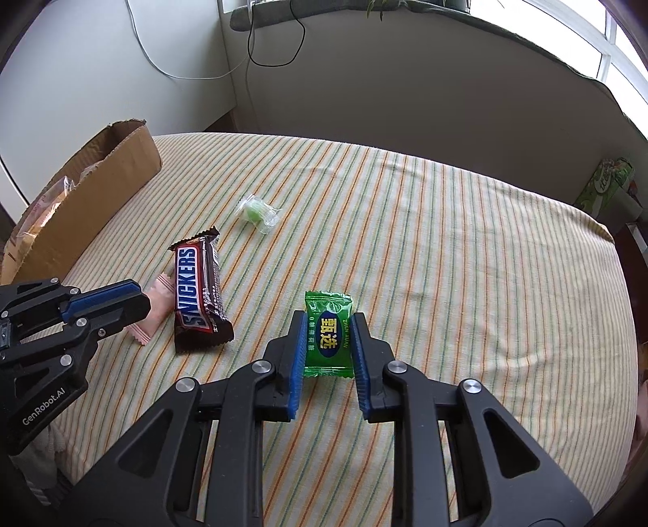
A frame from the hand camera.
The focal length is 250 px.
Input: Looking at this photo, would you say the spot at (x=395, y=190) is nearer to the camera than the spot at (x=324, y=316)? Write 1 for yes and 0 for no.
Output: 0
Input: Check whether the distance from the camera to the spot at (x=231, y=353) exceeds 20 centimetres. Write 1 for yes and 0 for no.
Output: 0
Input: How far does the spot at (x=343, y=260) sit from the spot at (x=231, y=353)? Round it.
Output: 9 centimetres
Input: Depth estimate for the spot at (x=292, y=361), please. Round it.
Output: 8 centimetres
Input: distance camera the spot at (x=343, y=260)
Round it.
Output: 16 centimetres
Input: Seen from the camera, which is farther off, the spot at (x=171, y=243) or the spot at (x=236, y=190)?
Output: the spot at (x=236, y=190)
